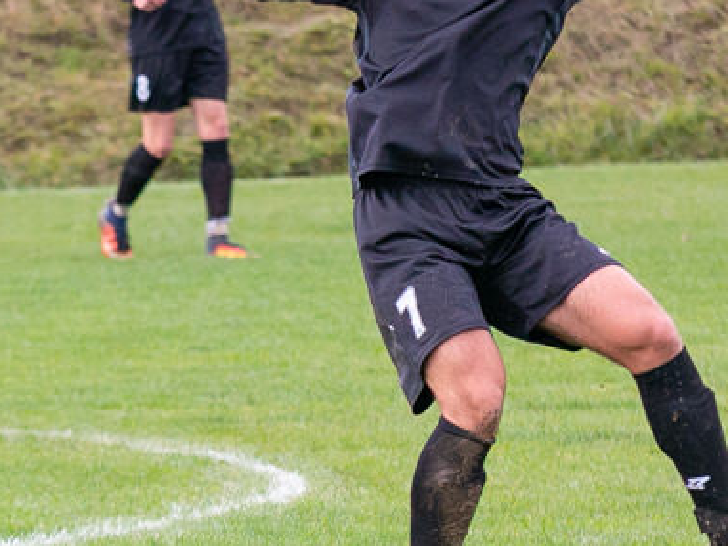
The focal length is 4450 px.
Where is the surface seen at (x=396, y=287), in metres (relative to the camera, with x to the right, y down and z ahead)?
(0.08, 0.03, 10.54)

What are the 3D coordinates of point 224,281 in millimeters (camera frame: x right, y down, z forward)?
(-786, 49, 25082)

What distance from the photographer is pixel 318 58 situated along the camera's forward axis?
4725 cm

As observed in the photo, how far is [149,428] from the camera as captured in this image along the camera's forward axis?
16.7 m

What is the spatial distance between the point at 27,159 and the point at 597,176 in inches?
313

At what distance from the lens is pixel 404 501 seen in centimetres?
1376

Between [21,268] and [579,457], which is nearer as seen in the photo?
[579,457]

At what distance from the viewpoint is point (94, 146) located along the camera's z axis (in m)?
44.8

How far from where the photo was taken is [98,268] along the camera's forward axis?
88.6 feet

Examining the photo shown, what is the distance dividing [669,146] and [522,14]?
33.3 meters

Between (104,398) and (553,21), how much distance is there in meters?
7.13

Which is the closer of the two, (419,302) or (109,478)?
(419,302)

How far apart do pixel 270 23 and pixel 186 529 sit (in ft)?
116

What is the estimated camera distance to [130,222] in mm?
32834

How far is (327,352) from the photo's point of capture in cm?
2020

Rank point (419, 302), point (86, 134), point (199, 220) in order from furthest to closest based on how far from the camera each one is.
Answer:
point (86, 134) > point (199, 220) > point (419, 302)

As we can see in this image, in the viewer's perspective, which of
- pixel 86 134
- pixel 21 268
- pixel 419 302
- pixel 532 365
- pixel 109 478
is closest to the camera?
pixel 419 302

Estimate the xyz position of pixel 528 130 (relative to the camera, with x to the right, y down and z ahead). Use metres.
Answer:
(1.65, -1.43, 44.89)

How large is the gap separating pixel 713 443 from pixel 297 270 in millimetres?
15379

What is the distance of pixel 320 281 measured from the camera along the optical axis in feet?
81.5

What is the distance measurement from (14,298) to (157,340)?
3692 mm

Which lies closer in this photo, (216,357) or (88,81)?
(216,357)

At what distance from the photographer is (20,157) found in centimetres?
4434
